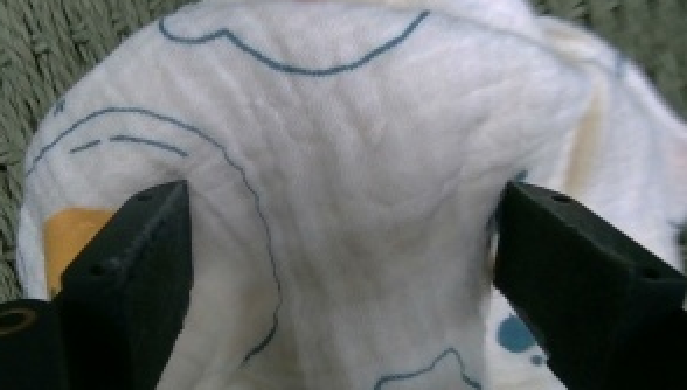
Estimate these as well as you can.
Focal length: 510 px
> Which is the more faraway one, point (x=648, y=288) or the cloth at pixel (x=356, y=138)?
cloth at pixel (x=356, y=138)
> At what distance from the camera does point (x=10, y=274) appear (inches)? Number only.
5.1
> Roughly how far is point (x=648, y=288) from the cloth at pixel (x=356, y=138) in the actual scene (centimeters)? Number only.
4.9
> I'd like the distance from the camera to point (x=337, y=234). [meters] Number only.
0.085
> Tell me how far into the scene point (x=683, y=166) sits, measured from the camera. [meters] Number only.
0.136
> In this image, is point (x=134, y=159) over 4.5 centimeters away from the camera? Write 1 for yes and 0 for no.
1
